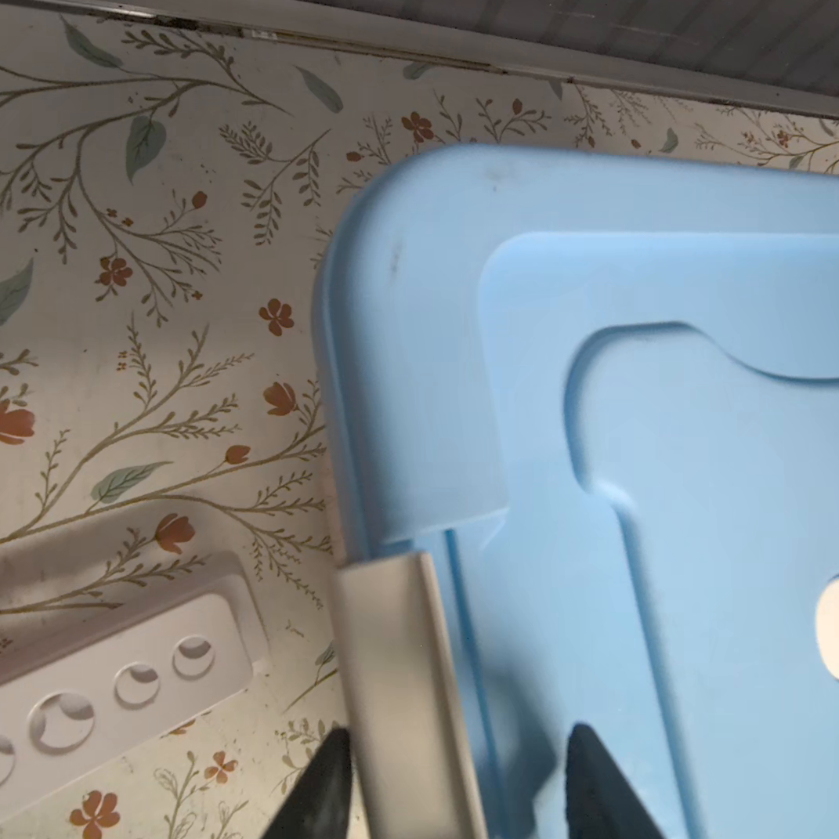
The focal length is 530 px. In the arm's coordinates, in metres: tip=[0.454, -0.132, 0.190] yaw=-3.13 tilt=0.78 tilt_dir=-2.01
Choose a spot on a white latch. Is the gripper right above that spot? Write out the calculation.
White latch: at (399, 678)
Going straight down, the gripper lands at: (454, 761)
Error right in the image ~ -0.013 m
Error up in the image ~ 0.015 m
Image right, in the arm's axes = (cos(yaw), sin(yaw)) = (cos(-3.13), sin(-3.13)) = (-1.000, -0.012)
Image up, in the arm's axes = (-sin(yaw), cos(yaw)) = (0.012, -1.000)
Move = error right * image right + error up * image up = -0.013 * (-1.000, -0.012) + 0.015 * (0.012, -1.000) = (0.013, -0.015) m
Target = tip + move = (0.454, -0.132) + (0.013, -0.015) = (0.467, -0.147) m
Length of the move = sqrt(0.013**2 + (-0.015)**2) = 0.01985 m
Lined up (within 0.02 m)? 0.01985 < 0.02, so yes
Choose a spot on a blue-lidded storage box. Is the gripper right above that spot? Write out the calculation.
Blue-lidded storage box: at (763, 441)
Going straight down, the gripper lands at: (454, 761)
Error right in the image ~ 0.083 m
Error up in the image ~ 0.062 m
Image right, in the arm's axes = (cos(yaw), sin(yaw)) = (cos(-3.13), sin(-3.13)) = (-1.000, -0.012)
Image up, in the arm's axes = (-sin(yaw), cos(yaw)) = (0.012, -1.000)
Move = error right * image right + error up * image up = 0.083 * (-1.000, -0.012) + 0.062 * (0.012, -1.000) = (-0.082, -0.063) m
Target = tip + move = (0.454, -0.132) + (-0.082, -0.063) = (0.372, -0.195) m
Length of the move = sqrt((-0.082)**2 + (-0.063)**2) = 0.103 m
Lined up (within 0.02 m)? 0.103 >= 0.02, so no
